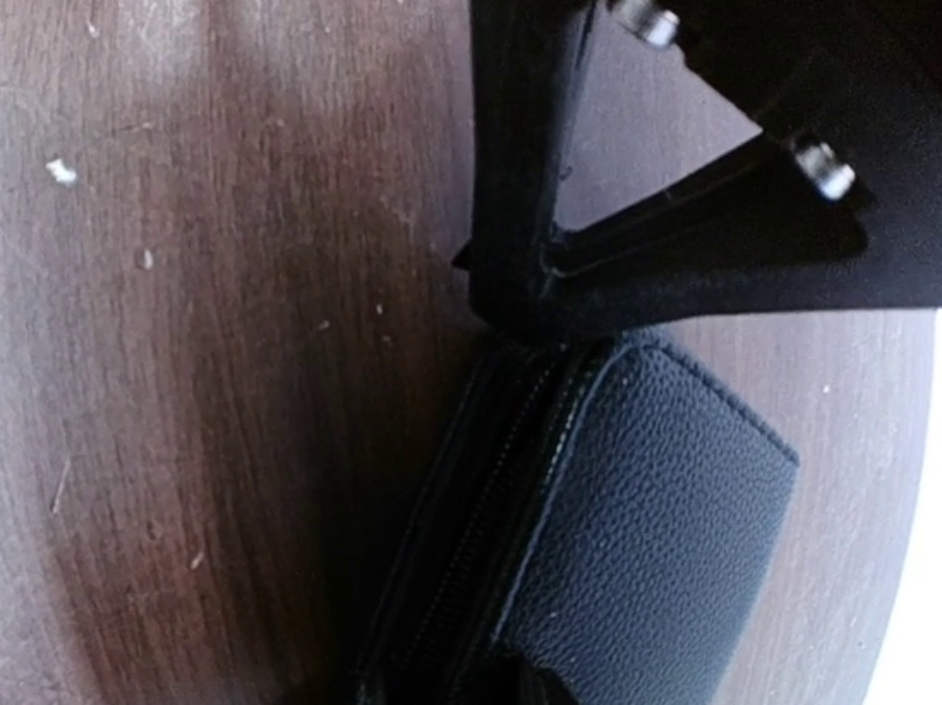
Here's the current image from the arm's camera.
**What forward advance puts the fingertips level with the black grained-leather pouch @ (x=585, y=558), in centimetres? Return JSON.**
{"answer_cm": 1.2}

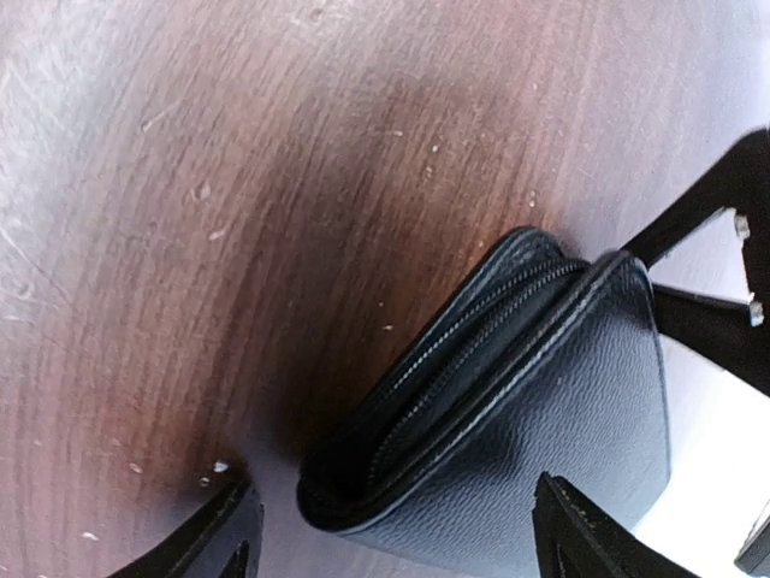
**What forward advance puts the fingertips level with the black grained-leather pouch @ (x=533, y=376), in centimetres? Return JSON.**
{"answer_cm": 1.5}

